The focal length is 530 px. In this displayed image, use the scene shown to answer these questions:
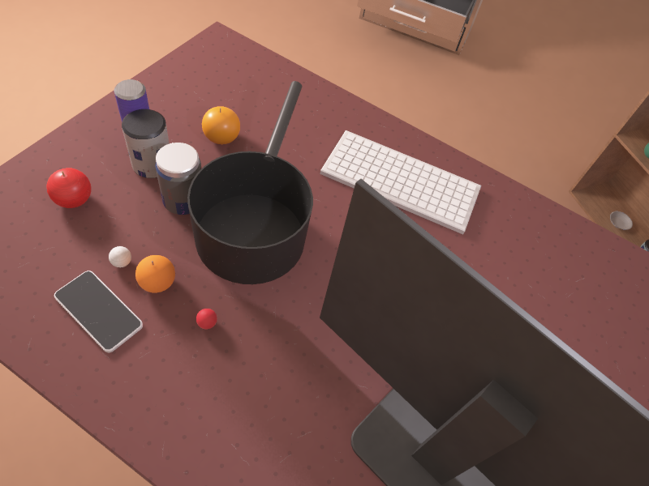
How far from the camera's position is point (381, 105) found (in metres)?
2.284

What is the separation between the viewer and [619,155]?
6.617 feet

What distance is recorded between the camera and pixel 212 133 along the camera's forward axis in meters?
1.016

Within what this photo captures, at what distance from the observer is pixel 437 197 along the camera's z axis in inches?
40.68

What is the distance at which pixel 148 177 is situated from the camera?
0.986 meters

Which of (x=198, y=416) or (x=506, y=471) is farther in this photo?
(x=198, y=416)

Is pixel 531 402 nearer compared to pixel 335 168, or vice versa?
pixel 531 402

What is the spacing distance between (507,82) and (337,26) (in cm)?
85.4

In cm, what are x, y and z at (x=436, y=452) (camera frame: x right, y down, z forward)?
(14.6, 27.4, 69.3)

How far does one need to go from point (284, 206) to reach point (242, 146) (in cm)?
17.3

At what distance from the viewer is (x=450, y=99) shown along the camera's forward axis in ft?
7.764

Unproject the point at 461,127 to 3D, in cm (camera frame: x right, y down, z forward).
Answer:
(58.6, -49.5, 227.0)

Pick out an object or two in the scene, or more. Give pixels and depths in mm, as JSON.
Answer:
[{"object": "ball", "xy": [119, 257], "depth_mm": 855}, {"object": "jar", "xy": [176, 175], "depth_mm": 865}, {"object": "pot", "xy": [251, 210], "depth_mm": 975}, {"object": "phone", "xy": [98, 311], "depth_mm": 824}]

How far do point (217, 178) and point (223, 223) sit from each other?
0.270 feet

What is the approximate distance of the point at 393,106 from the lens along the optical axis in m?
2.291

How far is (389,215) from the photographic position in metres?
0.523

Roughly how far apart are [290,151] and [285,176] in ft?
0.531

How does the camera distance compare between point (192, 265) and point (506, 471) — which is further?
point (192, 265)
